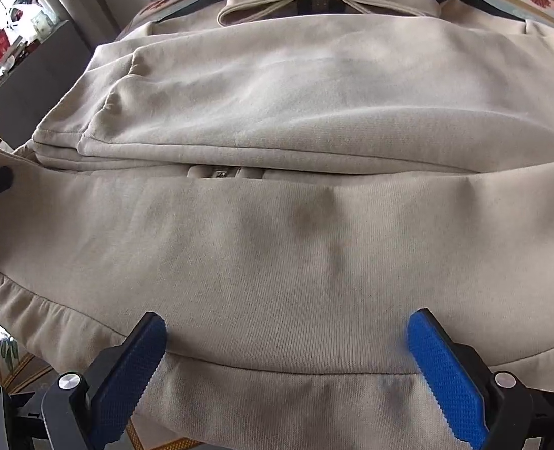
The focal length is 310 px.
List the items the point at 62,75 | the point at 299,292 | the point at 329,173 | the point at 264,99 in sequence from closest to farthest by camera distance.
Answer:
1. the point at 299,292
2. the point at 329,173
3. the point at 264,99
4. the point at 62,75

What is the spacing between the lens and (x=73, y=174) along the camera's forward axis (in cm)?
18.0

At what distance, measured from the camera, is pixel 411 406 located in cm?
8.6

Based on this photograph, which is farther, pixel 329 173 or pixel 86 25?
pixel 86 25

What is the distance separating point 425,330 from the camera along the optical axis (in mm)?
89

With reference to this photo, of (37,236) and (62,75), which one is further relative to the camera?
(62,75)

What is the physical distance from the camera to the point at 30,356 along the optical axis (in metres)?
0.135

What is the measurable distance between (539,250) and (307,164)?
110 mm

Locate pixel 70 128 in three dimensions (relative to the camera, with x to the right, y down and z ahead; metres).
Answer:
(-0.165, -0.078, 0.202)

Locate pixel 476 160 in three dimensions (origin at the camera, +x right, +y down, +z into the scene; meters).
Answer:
(0.090, -0.030, 0.118)

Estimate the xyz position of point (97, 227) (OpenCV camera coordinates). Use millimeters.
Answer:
(-97, 1, 150)

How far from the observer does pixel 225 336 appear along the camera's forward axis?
0.109 meters

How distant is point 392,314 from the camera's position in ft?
0.341

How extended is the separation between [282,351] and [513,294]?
9.2 cm

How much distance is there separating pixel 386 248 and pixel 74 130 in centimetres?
22.8

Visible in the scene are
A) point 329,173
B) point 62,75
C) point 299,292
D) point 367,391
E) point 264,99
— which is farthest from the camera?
point 62,75

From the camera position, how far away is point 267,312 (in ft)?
0.365

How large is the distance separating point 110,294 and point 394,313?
12.0 cm

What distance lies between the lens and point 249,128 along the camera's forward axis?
0.152m

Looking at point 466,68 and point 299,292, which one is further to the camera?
point 466,68

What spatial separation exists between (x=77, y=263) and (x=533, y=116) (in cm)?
26.7

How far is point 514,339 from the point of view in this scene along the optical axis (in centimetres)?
8.7

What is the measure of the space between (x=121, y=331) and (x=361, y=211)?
113mm
